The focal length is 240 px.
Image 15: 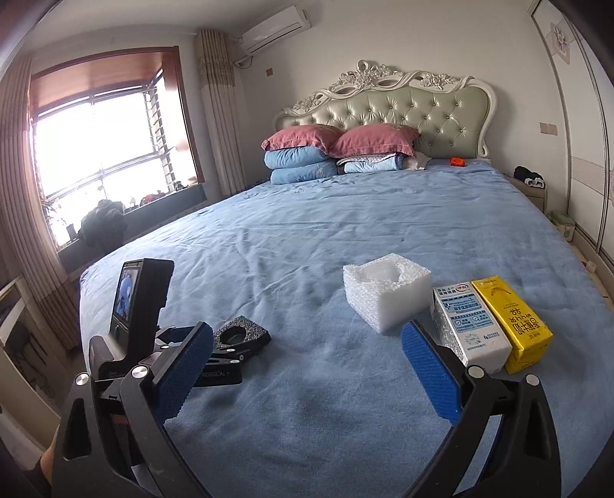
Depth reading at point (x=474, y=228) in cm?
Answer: About 43.7 centimeters.
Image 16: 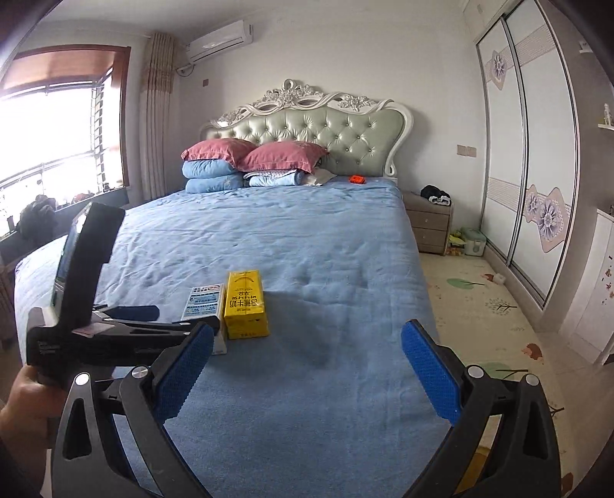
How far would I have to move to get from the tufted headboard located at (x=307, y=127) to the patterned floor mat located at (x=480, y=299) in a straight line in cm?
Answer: About 187.7 centimeters.
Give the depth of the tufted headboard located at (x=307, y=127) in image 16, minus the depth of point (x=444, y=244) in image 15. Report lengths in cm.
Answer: 143.3 centimeters.
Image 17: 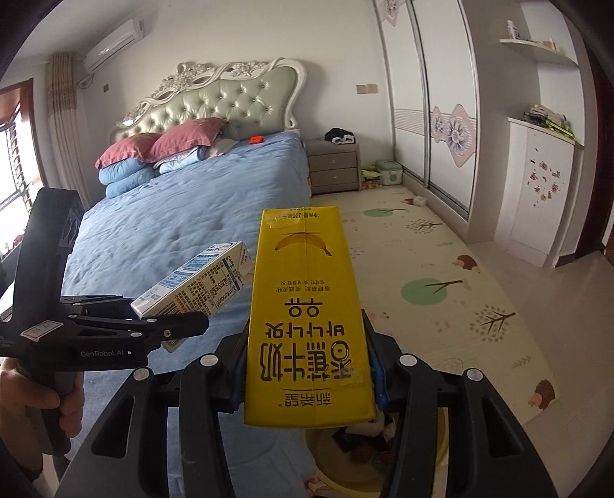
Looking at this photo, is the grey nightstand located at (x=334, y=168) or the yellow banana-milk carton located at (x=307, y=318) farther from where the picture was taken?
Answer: The grey nightstand.
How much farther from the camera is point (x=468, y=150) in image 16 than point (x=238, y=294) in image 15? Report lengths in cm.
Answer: 114.6 centimeters.
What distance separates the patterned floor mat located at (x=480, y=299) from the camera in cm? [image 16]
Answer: About 110.7 centimeters.
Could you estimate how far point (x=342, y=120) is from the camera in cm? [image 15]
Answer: About 183.5 centimeters.
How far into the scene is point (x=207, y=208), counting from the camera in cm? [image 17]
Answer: About 56.3 centimeters.
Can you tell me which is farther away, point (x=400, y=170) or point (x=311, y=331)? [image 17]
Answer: Point (x=400, y=170).
